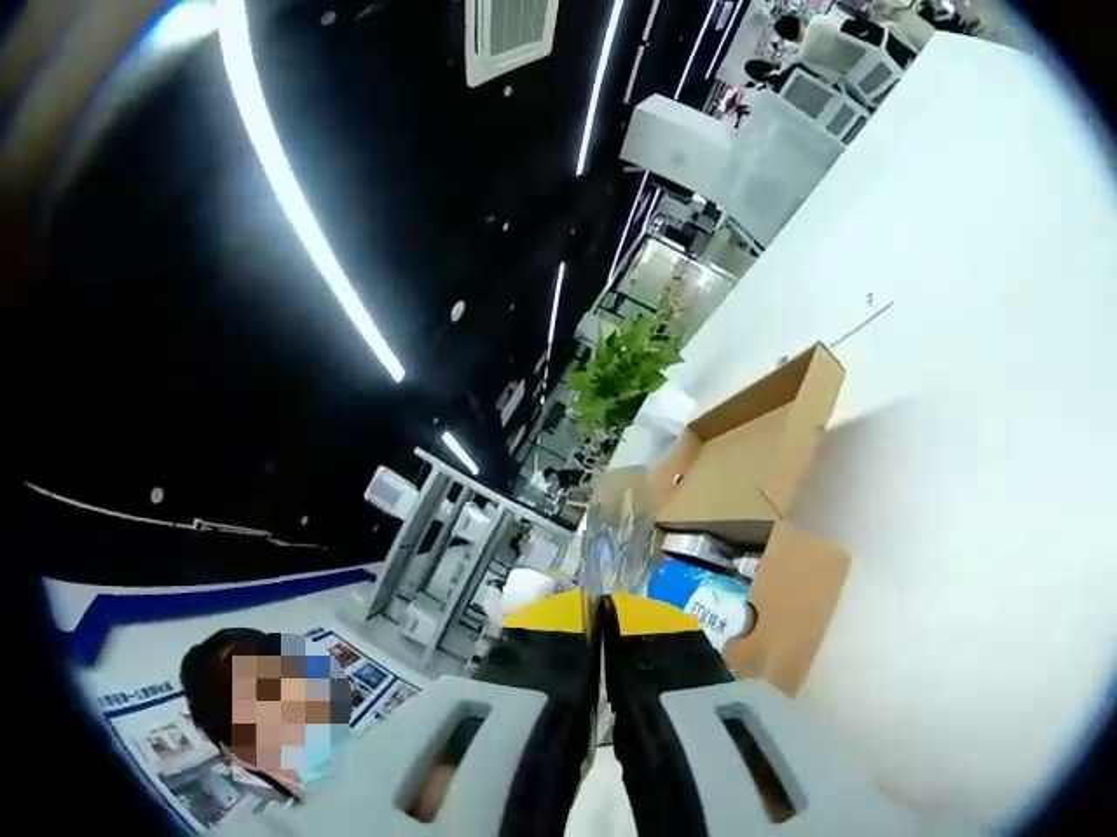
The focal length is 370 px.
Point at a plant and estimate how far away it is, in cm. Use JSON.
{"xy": [611, 384], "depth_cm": 92.4}
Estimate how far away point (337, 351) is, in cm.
204.4
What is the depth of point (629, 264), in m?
5.19
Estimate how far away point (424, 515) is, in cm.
256.2
